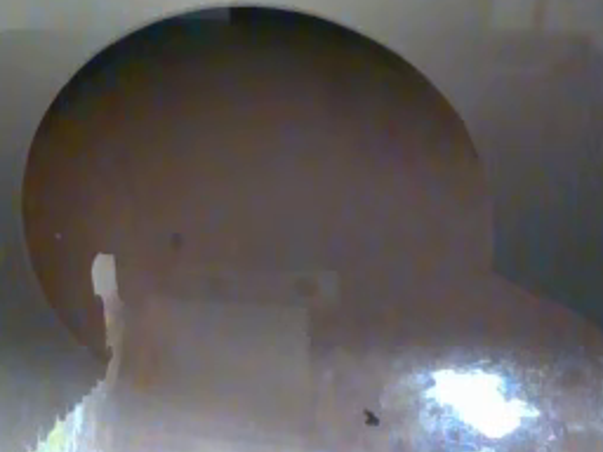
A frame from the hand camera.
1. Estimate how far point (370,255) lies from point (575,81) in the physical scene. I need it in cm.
around 2.9 cm
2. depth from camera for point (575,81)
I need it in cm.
around 7.7 cm
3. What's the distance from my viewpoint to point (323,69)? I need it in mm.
around 78 mm
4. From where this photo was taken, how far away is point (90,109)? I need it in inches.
around 3.2 in
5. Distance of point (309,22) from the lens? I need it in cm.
around 7.6 cm
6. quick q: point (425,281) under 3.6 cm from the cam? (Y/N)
N
